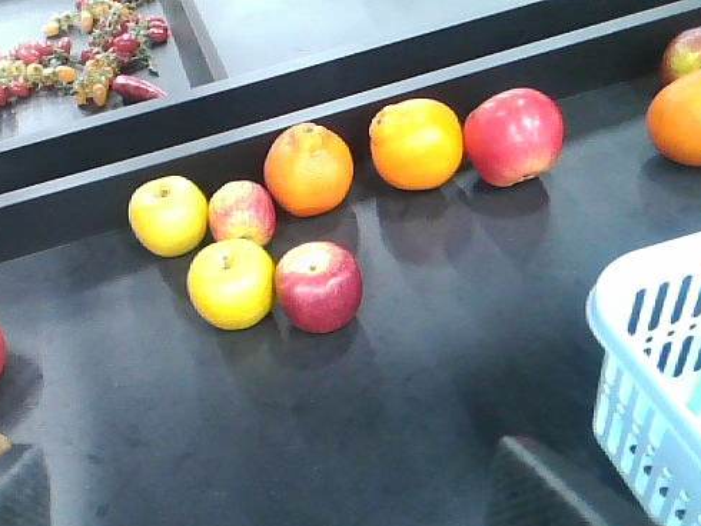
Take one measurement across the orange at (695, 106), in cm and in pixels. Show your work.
True size ≈ 8.9 cm
Opposite edges: (695, 70), (695, 165)
Size in the image = 165 − 70 = 95 px
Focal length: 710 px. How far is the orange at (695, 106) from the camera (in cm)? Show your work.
Distance = focal length × true size ÷ size in the image = 710 × 8.9 ÷ 95 = 66.5 cm
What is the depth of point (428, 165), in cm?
70.8
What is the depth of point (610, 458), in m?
0.50
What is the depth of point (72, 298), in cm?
73.0
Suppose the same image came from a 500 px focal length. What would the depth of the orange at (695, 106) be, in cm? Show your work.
Distance = focal length × true size ÷ size in the image = 500 × 8.9 ÷ 95 = 46.8 cm
